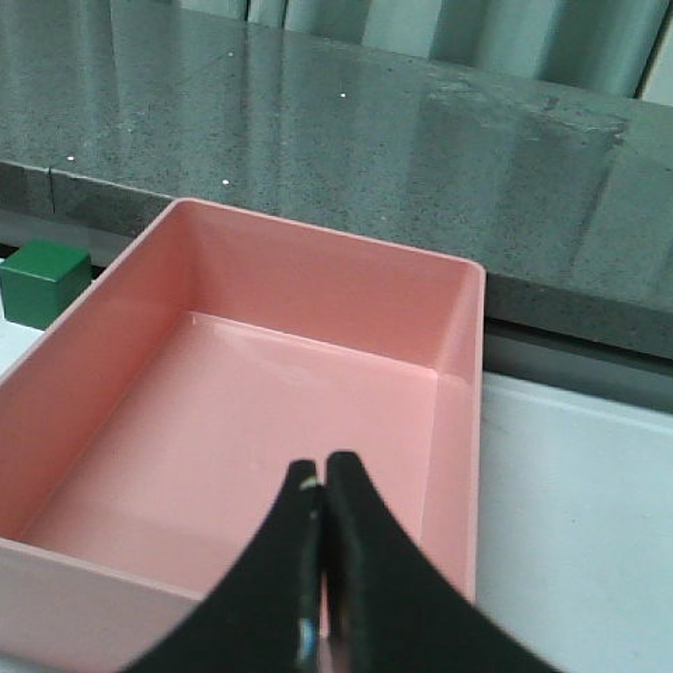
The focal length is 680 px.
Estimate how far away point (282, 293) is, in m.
0.544
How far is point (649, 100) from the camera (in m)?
0.968
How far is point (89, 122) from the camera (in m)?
0.652
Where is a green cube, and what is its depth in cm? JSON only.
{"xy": [45, 276], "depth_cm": 51.4}
